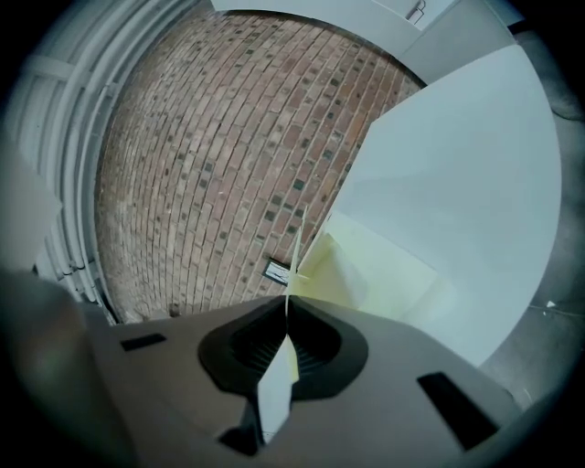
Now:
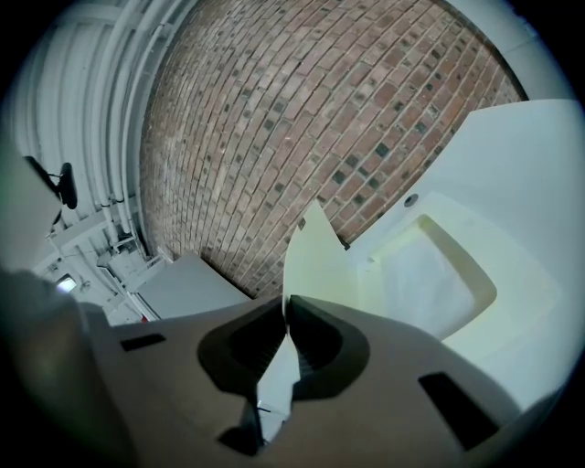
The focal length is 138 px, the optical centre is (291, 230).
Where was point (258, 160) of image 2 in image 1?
[200, 215]
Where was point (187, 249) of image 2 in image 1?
[155, 309]
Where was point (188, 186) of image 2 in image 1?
[144, 247]
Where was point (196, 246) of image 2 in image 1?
[162, 305]
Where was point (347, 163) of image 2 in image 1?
[273, 202]
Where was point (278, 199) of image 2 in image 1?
[225, 246]
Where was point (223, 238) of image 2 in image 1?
[186, 291]
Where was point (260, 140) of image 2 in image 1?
[199, 197]
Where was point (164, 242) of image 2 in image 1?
[131, 306]
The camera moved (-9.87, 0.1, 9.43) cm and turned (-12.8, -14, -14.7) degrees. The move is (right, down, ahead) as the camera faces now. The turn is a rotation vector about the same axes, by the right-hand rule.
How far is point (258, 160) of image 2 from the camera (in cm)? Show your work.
In image 1: (200, 215)
Lens distortion: too large to triangulate
Estimated depth: about 56.9 cm
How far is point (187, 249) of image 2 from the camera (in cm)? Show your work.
In image 1: (155, 309)
Lens distortion: too large to triangulate
Estimated depth: about 110.3 cm
